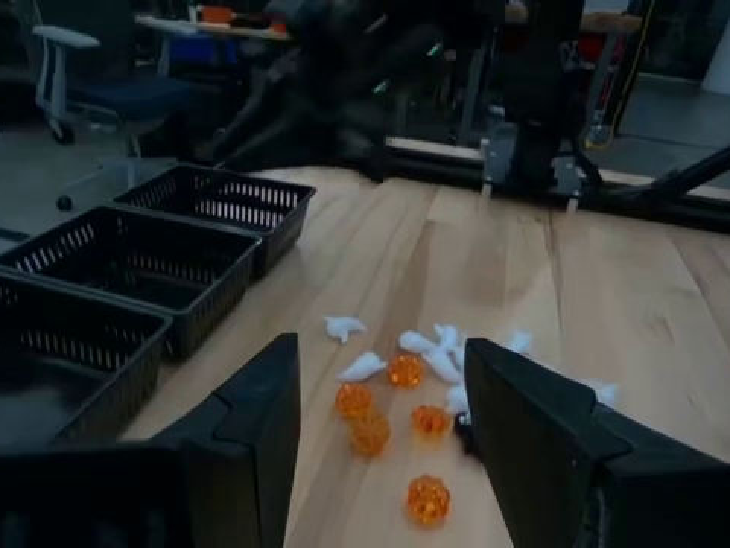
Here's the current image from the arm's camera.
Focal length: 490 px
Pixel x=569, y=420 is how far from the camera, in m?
0.070 m.
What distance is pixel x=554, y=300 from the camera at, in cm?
42.8 cm.
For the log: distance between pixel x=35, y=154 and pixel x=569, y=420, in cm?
My estimate is 355.9 cm.
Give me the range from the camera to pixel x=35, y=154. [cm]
It's about 291.9 cm away.
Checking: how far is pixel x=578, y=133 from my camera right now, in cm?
Somewhere near 59.2 cm.
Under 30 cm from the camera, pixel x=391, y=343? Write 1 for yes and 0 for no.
0
